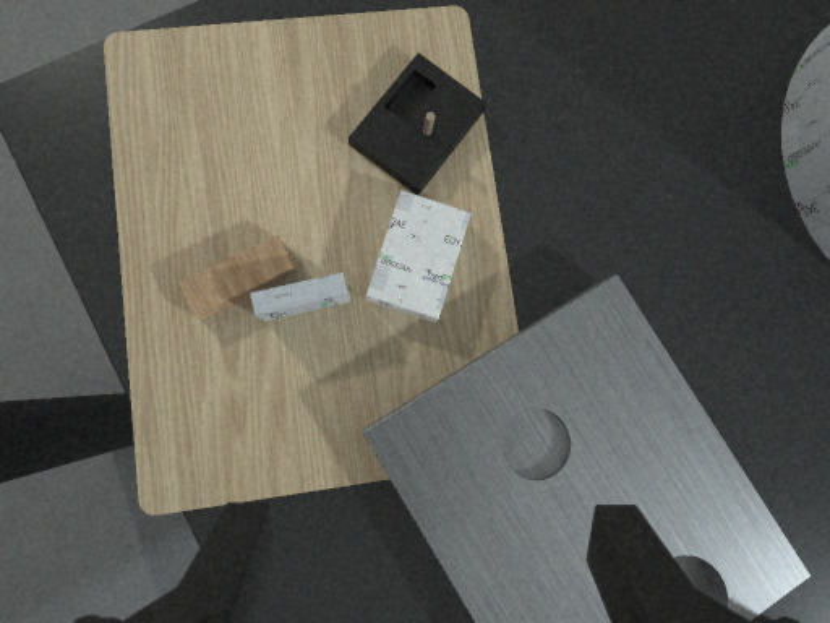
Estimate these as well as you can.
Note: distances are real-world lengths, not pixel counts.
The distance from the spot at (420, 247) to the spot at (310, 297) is 0.072 metres.
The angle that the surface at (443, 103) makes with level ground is 0 degrees.
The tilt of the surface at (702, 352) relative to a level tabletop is 0 degrees.
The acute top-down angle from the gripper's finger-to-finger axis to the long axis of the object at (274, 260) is 28 degrees.
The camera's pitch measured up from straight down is 8 degrees.
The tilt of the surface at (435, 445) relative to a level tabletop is 0 degrees.
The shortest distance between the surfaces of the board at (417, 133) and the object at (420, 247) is 0.006 metres.
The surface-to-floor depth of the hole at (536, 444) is 0.006 metres.
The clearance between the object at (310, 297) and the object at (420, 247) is 0.010 metres.
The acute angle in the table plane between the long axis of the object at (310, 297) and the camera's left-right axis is 13 degrees.
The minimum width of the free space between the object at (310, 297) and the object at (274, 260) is 0.005 metres.
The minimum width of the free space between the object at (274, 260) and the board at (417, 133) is 0.075 metres.
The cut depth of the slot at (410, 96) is 0.008 metres.
